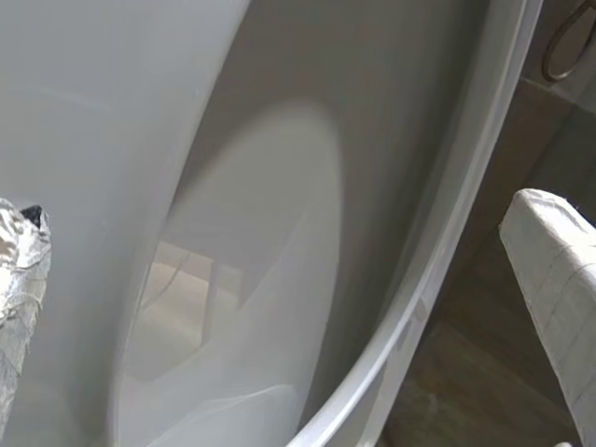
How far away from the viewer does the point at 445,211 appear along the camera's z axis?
1.034ft

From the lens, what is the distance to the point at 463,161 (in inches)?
12.13

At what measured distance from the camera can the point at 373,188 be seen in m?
0.307

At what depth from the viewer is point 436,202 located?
0.318m

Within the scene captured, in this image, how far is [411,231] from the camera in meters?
0.327

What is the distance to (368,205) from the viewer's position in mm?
312

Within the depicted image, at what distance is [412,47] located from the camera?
0.908 feet

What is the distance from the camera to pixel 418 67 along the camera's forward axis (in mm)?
286

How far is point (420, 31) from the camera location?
275 mm
